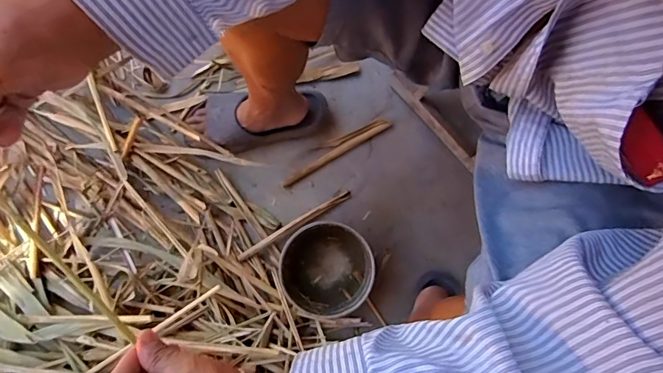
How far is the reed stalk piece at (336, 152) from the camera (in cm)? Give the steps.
Opposite edges: (282, 183), (388, 120)
Actual size ≈ 23.7 cm
Size in the image = √((388 - 282)² + (183 - 120)²) = 123 px
Focal length ≈ 430 px
Depth = focal length × actual size / size in the image = 430 × 23.7 / 123 = 82.9 cm
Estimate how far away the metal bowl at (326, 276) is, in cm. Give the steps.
Opposite edges: (325, 221), (325, 319)
Actual size ≈ 17.4 cm
Size in the image = 319 - 221 = 98 px
Depth = focal length × actual size / size in the image = 430 × 17.4 / 98 = 76.3 cm
